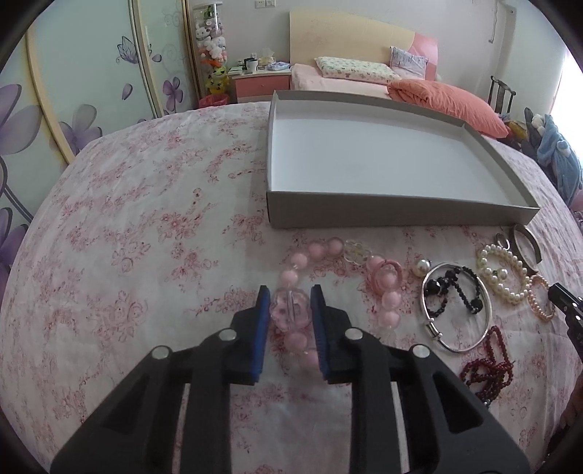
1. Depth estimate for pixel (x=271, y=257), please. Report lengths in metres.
Roughly 0.146m.
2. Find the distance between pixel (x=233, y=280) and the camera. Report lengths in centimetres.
Looks like 13.5cm.
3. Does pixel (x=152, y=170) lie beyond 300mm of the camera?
No.
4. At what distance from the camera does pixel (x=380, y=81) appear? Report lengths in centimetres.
The depth is 130.2cm.
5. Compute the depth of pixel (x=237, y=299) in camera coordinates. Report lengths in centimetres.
Estimated at 12.8cm.
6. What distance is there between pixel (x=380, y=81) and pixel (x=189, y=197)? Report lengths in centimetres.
About 179.0cm apart.
